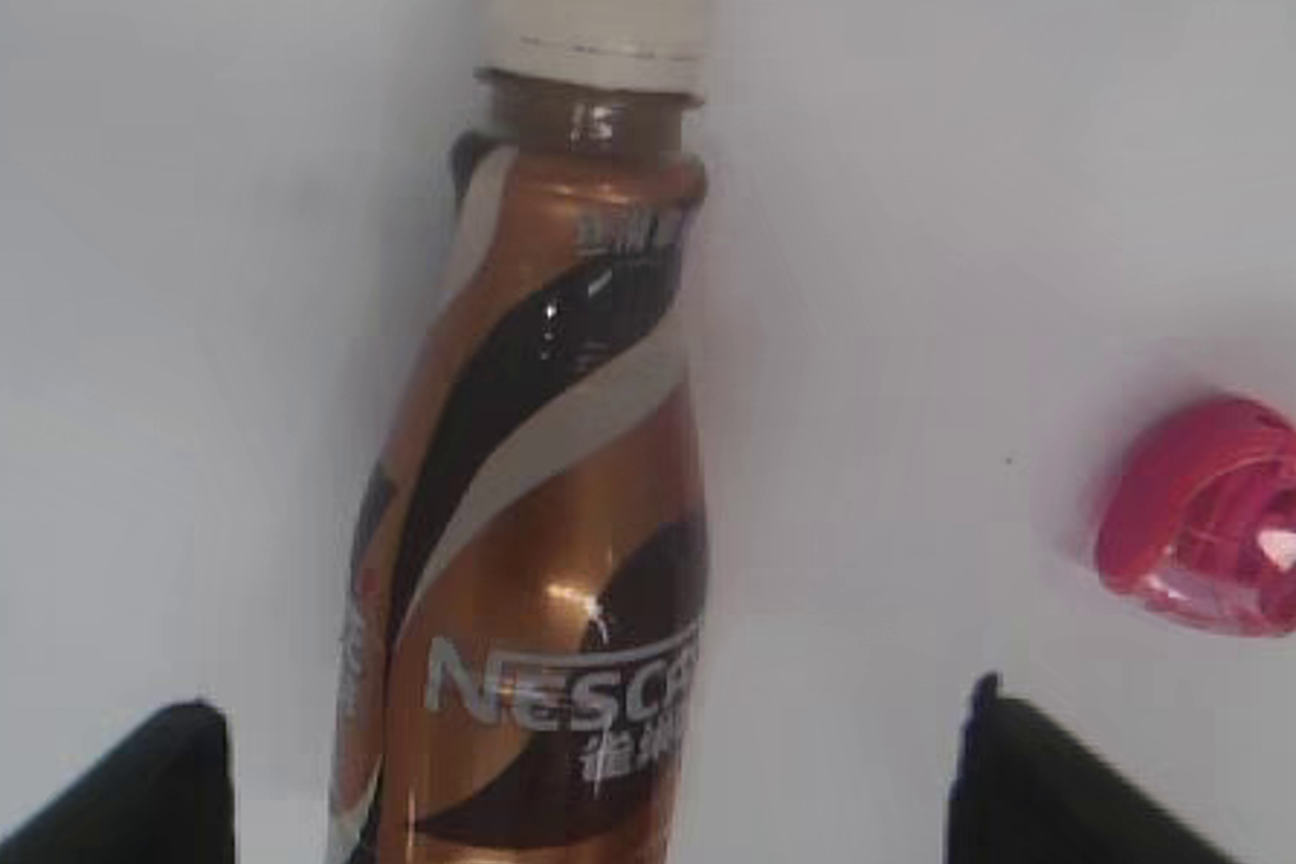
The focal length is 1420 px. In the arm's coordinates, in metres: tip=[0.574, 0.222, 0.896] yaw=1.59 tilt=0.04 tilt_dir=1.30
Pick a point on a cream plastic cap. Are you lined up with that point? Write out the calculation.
Cream plastic cap: at (587, 13)
Spot straight below the gripper: (567, 438)
Gap right in the image ≈ 0.002 m
Gap up in the image ≈ 0.055 m
Image right, in the arm's axes = (cos(yaw), sin(yaw)) = (cos(1.59), sin(1.59)) = (-0.019, 1.000)
Image up, in the arm's axes = (-sin(yaw), cos(yaw)) = (-1.000, -0.019)
Move = gap right × image right + gap up × image up = 0.002 × (-0.019, 1.000) + 0.055 × (-1.000, -0.019) = (-0.055, 0.001) m
Target = tip + move = (0.574, 0.222) + (-0.055, 0.001) = (0.519, 0.223) m
Length of the move = √((-0.055)² + 0.001²) = 0.055 m
Lined up (within 0.02 m)? 0.055 ≥ 0.02, so no
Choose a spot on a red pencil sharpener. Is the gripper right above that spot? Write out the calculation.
Red pencil sharpener: at (1233, 511)
Spot straight below the gripper: (567, 438)
Gap right in the image ≈ 0.115 m
Gap up in the image ≈ -0.029 m
Image right, in the arm's axes = (cos(yaw), sin(yaw)) = (cos(1.59), sin(1.59)) = (-0.019, 1.000)
Image up, in the arm's axes = (-sin(yaw), cos(yaw)) = (-1.000, -0.019)
Move = gap right × image right + gap up × image up = 0.115 × (-0.019, 1.000) + (-0.029) × (-1.000, -0.019) = (0.027, 0.116) m
Target = tip + move = (0.574, 0.222) + (0.027, 0.116) = (0.601, 0.338) m
Length of the move = √(0.027² + 0.116²) = 0.119 m
Lined up (within 0.02 m)? 0.119 ≥ 0.02, so no
